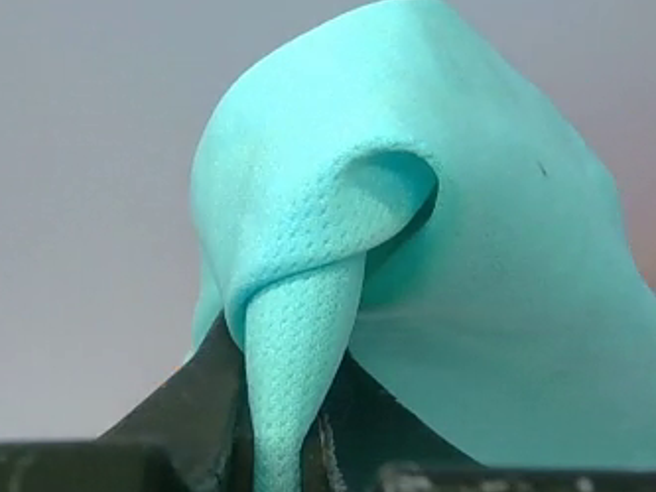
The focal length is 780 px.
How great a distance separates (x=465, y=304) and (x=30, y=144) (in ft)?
1.01

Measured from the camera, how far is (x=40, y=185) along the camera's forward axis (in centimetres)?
39.4

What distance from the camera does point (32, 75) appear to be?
1.136 ft

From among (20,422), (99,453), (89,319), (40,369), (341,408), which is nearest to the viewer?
(99,453)

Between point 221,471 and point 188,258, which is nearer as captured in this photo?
point 221,471

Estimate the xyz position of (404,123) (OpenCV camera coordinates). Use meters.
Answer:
(0.009, -0.015, 0.094)

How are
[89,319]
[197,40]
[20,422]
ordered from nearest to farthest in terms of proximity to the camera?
[197,40], [89,319], [20,422]

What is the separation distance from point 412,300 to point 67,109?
11.31 inches

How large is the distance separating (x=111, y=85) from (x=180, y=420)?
29.7 cm

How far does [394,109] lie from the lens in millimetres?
96

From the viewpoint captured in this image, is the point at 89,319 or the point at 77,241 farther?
the point at 89,319

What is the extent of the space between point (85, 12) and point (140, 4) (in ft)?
0.08

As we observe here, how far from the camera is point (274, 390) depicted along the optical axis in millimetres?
88

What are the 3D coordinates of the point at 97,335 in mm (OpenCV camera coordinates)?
(-145, 56, 482)

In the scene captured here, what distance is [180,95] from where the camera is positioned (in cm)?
36.0

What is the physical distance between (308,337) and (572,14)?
0.981 ft

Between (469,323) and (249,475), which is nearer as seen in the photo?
(249,475)

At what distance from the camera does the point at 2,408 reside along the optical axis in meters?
0.53

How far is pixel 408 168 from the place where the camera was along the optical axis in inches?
3.81

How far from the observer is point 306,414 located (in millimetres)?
88

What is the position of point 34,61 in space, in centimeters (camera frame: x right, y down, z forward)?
(-13.3, -8.3, 34.1)

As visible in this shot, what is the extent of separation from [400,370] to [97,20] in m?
0.26

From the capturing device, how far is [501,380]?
0.14 metres
